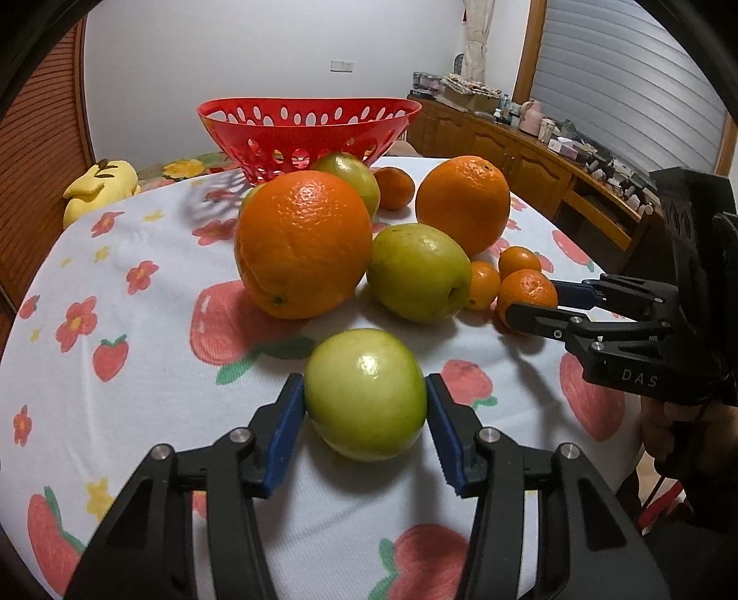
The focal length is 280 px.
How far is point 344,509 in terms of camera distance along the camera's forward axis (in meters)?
0.10

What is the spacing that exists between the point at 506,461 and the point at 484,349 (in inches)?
4.50

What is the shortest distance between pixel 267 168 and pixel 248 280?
0.16 metres

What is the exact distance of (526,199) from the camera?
127.1 cm

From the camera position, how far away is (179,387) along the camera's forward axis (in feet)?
0.41

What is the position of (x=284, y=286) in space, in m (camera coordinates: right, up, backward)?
(-0.037, 0.009, -0.124)

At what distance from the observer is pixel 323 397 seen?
0.309 feet

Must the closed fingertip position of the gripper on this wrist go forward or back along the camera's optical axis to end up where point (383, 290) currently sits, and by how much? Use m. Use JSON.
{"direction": "forward", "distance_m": 0.028}

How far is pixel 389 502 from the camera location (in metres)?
0.10

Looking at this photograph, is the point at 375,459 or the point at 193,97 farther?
the point at 193,97

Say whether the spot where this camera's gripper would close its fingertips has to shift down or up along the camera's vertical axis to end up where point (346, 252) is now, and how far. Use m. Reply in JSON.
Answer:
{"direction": "up", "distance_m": 0.061}

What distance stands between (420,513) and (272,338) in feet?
0.40

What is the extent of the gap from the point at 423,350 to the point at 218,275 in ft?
0.49

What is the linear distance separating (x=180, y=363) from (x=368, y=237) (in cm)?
12.9

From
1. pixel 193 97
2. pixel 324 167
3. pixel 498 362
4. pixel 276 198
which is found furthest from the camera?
pixel 193 97

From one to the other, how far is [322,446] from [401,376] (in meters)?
0.06

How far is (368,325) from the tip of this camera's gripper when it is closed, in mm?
46

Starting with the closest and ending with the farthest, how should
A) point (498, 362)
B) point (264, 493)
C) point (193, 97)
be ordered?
point (264, 493) < point (498, 362) < point (193, 97)

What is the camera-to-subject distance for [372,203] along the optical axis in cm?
20.5

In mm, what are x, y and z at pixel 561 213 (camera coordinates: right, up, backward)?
(997, 472, -1146)

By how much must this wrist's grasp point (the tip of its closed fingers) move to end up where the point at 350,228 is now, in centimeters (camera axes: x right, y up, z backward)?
(-0.8, 7.2, -0.3)

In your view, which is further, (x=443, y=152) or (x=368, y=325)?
(x=443, y=152)

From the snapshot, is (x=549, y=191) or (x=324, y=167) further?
(x=549, y=191)

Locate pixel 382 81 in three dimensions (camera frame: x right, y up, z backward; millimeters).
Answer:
(124, 1766, -1707)

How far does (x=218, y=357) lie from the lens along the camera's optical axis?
142mm

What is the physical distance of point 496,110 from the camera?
4.617 ft

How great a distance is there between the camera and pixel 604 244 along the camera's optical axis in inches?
45.93
